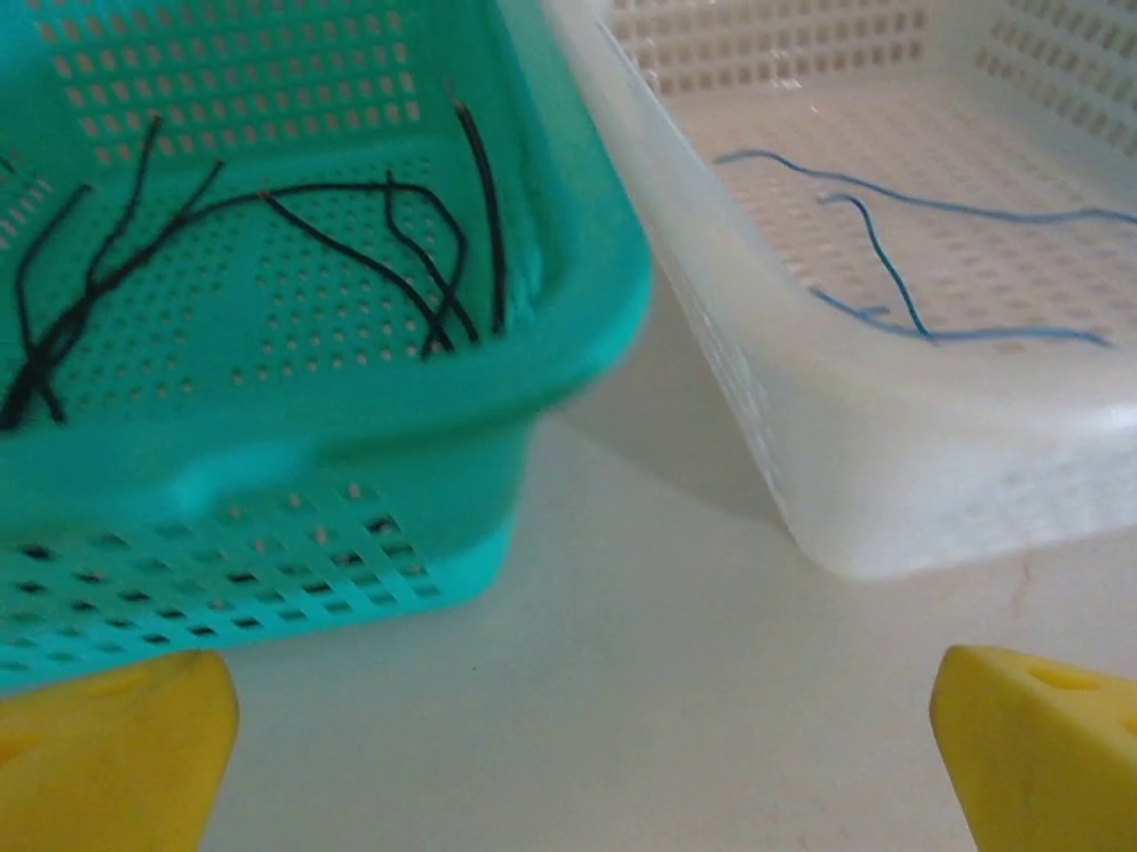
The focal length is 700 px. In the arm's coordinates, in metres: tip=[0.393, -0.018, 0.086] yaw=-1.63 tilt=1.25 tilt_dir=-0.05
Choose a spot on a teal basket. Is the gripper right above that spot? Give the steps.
Teal basket: pixel (262, 469)
Spot straight below the gripper: (601, 841)
Offset right in the picture ≈ -0.037 m
Offset up in the picture ≈ 0.014 m
Picture right, in the arm's axes = (cos(yaw), sin(yaw)) = (cos(-1.63), sin(-1.63)) = (-0.059, -0.998)
Picture up, in the arm's axes = (-sin(yaw), cos(yaw)) = (0.998, -0.059)
Move = offset right · picture right + offset up · picture up = -0.037 · (-0.059, -0.998) + 0.014 · (0.998, -0.059) = (0.016, 0.036) m
New position = tip + move = (0.393, -0.018) + (0.016, 0.036) = (0.409, 0.018) m
Distance to move = √(0.016² + 0.036²) = 0.039 m
Lined up (within 0.02 m)? 0.039 ≥ 0.02, so no
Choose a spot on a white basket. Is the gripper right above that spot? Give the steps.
White basket: pixel (910, 453)
Spot straight below the gripper: (601, 841)
Offset right in the picture ≈ 0.052 m
Offset up in the picture ≈ 0.030 m
Picture right, in the arm's axes = (cos(yaw), sin(yaw)) = (cos(-1.63), sin(-1.63)) = (-0.059, -0.998)
Picture up, in the arm's axes = (-sin(yaw), cos(yaw)) = (0.998, -0.059)
Move = offset right · picture right + offset up · picture up = 0.052 · (-0.059, -0.998) + 0.030 · (0.998, -0.059) = (0.027, -0.054) m
New position = tip + move = (0.393, -0.018) + (0.027, -0.054) = (0.420, -0.072) m
Distance to move = √(0.027² + (-0.054)²) = 0.060 m
Lined up (within 0.02 m)? 0.060 ≥ 0.02, so no
